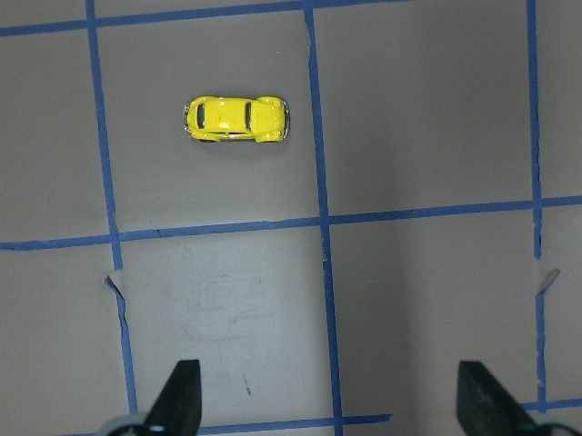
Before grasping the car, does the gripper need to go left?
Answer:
yes
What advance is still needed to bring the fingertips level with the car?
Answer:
about 30.0 cm
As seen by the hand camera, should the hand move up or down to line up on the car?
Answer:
up
